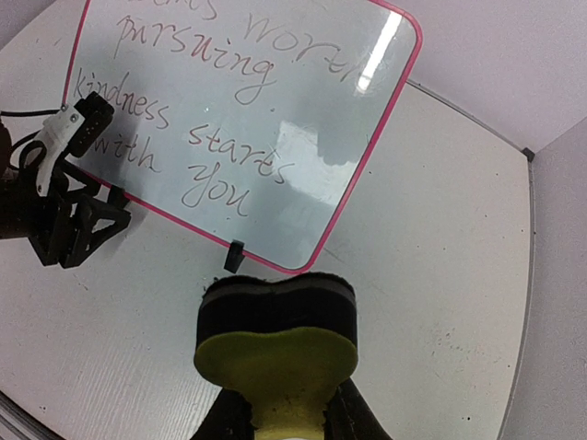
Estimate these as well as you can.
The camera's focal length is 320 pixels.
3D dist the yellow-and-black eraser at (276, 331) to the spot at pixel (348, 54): 10 inches
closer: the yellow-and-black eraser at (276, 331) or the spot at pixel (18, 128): The yellow-and-black eraser at (276, 331)
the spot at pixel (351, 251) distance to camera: 15 inches
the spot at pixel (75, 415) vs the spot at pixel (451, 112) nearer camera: The spot at pixel (75, 415)
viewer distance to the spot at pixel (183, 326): 12 inches
